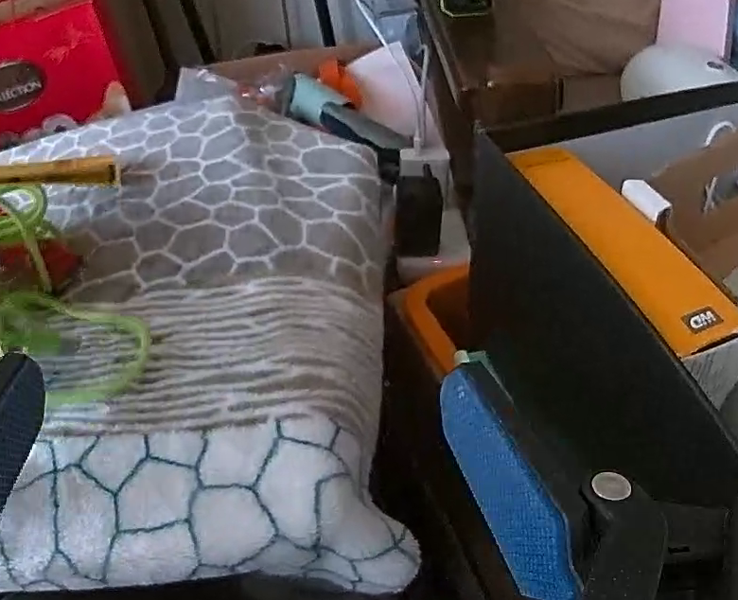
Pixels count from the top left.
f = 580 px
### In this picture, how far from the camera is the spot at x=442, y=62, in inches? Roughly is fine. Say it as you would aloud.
twenty-two inches

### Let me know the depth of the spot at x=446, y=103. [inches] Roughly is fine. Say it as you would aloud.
twenty-four inches

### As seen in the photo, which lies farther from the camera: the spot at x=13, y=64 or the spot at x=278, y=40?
the spot at x=278, y=40

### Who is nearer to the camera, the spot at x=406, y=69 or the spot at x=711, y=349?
the spot at x=711, y=349

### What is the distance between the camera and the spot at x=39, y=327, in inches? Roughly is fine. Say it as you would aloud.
eleven inches

